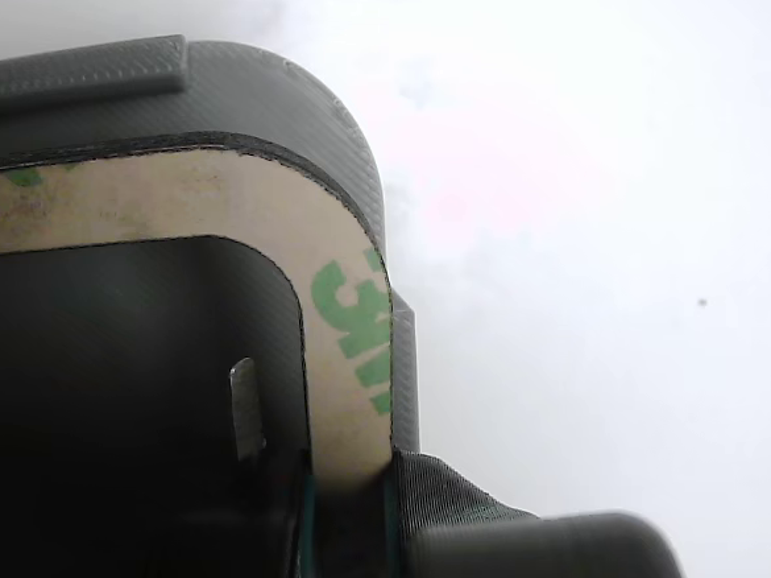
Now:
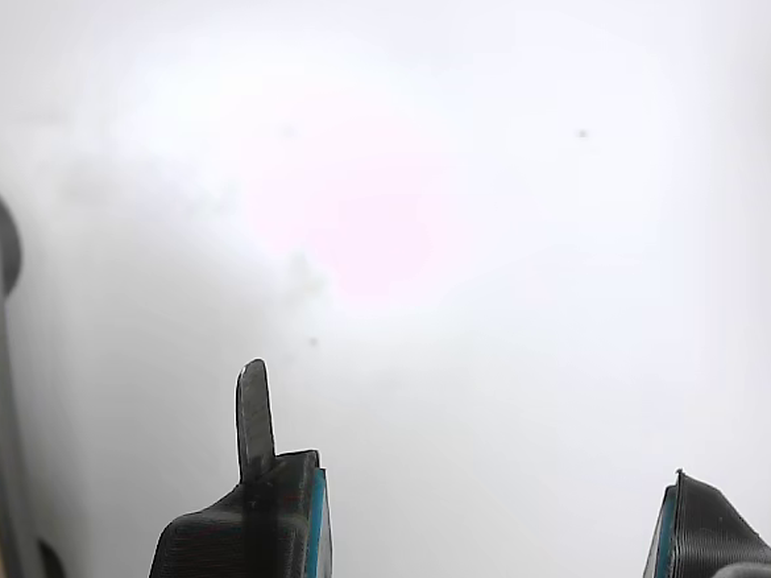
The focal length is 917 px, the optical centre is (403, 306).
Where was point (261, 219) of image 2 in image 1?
[657, 133]
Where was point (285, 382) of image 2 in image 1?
[664, 336]
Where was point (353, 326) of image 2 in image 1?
[741, 270]
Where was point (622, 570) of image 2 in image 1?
out of view
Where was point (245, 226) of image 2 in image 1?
[639, 140]
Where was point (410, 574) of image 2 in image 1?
[745, 550]
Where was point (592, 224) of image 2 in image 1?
out of view
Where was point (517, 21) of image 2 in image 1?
out of view
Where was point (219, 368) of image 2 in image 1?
[592, 320]
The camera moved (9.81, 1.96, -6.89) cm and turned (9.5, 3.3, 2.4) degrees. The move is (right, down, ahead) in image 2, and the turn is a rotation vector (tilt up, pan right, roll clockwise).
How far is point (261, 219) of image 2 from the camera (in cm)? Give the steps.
In image 1: (657, 133)
Lens distortion: too large to triangulate
Estimated depth: about 29.9 cm
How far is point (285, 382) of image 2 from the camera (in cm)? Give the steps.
In image 1: (664, 336)
Lens distortion: too large to triangulate
Estimated depth: about 30.7 cm
